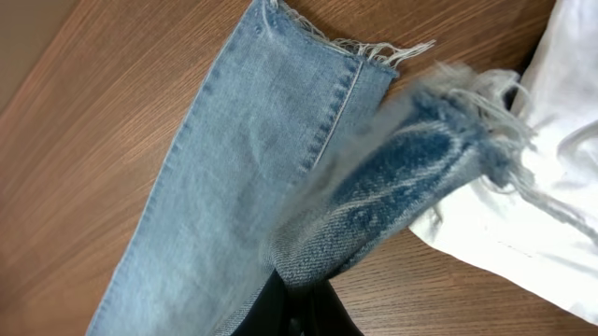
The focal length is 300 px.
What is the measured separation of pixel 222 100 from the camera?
259 mm

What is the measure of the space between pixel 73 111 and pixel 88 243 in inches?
6.91

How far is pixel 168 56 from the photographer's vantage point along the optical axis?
0.910 feet

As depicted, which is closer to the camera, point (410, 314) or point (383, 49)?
point (383, 49)

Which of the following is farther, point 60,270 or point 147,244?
point 60,270

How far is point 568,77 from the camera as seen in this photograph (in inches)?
5.57

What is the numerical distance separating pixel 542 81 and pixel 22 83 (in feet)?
1.781

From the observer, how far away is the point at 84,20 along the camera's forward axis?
31.7 centimetres

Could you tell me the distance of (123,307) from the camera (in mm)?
393

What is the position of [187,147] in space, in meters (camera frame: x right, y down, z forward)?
(-0.103, -0.019, 0.288)

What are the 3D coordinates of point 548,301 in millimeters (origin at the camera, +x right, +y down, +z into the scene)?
(155, 82, 184)

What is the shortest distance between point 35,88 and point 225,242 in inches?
13.12

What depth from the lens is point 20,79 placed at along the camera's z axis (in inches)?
15.49

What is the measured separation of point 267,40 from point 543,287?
0.244 metres

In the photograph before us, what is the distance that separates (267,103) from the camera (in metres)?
0.242

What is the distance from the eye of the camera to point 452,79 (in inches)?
7.16

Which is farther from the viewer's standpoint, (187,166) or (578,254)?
(187,166)
